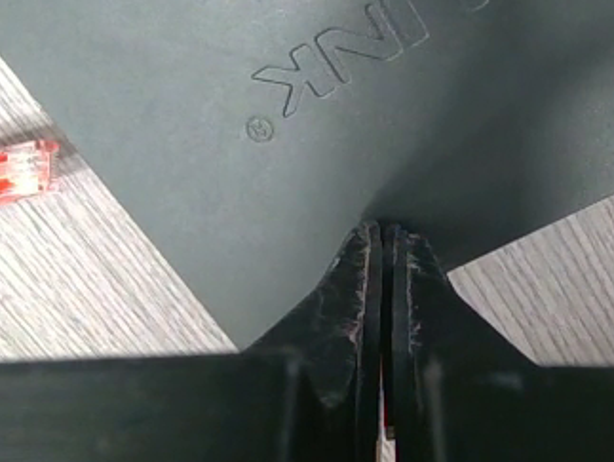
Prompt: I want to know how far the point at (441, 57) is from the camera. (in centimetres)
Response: 13.3 cm

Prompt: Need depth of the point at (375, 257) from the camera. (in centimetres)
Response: 12.5 cm

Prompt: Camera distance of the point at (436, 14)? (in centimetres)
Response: 12.9 cm

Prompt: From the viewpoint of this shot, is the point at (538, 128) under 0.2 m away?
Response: yes

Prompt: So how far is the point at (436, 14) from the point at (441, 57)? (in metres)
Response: 0.008 m

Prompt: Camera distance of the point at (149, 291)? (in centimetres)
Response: 20.2 cm

